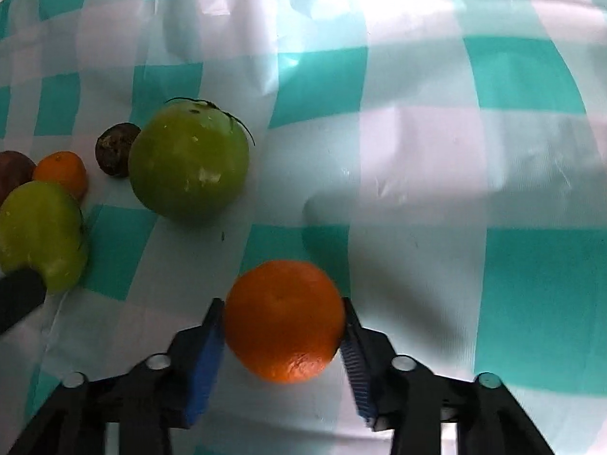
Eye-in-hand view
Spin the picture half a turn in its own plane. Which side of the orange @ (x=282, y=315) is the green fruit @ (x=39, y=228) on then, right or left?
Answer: right
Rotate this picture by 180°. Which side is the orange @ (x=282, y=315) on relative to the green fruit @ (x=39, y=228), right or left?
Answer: left
